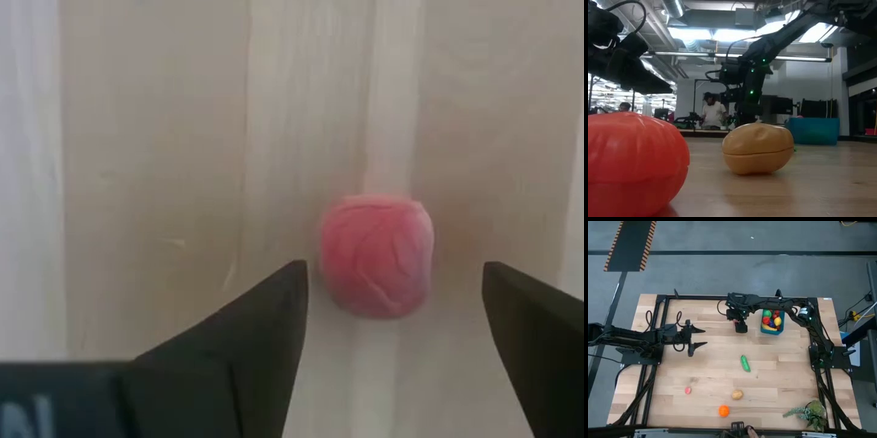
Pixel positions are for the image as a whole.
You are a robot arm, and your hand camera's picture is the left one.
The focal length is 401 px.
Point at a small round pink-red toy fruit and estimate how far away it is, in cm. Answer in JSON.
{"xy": [377, 256], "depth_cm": 10.4}
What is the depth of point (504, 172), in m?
0.127
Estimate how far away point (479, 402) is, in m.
0.133
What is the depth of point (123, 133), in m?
0.115
